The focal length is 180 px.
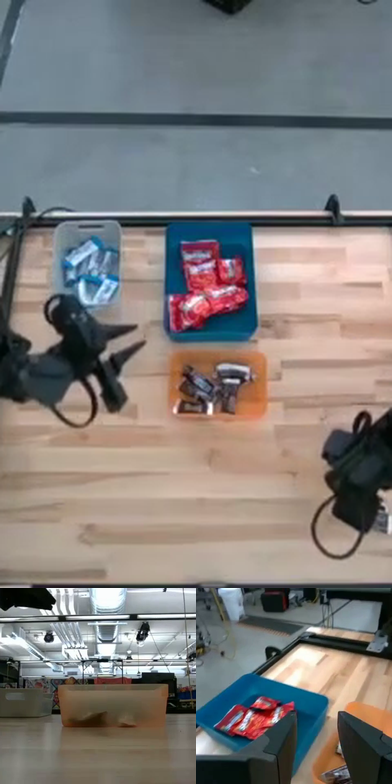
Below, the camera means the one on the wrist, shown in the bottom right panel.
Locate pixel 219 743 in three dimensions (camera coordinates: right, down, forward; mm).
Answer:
(-168, 130, 404)

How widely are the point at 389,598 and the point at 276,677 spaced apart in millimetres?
638

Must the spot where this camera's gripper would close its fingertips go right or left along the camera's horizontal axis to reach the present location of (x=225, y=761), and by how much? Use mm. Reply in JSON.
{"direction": "left", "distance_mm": 28}

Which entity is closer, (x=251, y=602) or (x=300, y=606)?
(x=300, y=606)

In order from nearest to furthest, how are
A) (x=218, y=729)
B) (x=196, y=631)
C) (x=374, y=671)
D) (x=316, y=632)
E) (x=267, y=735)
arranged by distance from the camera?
(x=267, y=735), (x=218, y=729), (x=374, y=671), (x=316, y=632), (x=196, y=631)

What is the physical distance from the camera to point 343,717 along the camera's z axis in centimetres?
9.3

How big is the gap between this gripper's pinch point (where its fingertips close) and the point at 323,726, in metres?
0.315

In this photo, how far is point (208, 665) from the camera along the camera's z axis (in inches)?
100.52

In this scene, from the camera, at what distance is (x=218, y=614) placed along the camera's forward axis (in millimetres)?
4463

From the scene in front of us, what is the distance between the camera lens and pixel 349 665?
591mm

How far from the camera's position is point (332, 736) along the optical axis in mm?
385

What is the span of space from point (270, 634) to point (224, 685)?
4.930ft

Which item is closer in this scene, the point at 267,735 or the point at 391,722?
the point at 267,735

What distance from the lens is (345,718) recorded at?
0.092 metres

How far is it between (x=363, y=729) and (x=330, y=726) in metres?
0.343

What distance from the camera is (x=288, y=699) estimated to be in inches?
18.13

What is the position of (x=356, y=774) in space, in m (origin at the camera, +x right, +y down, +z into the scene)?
(0.028, 0.040, 0.077)

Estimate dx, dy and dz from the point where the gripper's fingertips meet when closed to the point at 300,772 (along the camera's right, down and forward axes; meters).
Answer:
(-0.002, 0.143, 0.222)

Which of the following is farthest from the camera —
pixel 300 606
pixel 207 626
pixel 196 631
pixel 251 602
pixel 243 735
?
pixel 251 602

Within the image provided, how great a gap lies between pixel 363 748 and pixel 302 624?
3.594 m

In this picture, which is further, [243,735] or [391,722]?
[243,735]

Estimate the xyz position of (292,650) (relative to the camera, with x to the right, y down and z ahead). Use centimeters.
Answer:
(-0.7, -14.4, 71.7)

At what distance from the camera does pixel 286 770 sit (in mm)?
72

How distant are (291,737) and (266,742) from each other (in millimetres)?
16

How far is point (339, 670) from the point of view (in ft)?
1.895

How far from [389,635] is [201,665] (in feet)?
8.566

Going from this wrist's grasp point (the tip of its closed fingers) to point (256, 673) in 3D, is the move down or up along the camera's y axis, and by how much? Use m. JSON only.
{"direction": "up", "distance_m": 0.062}
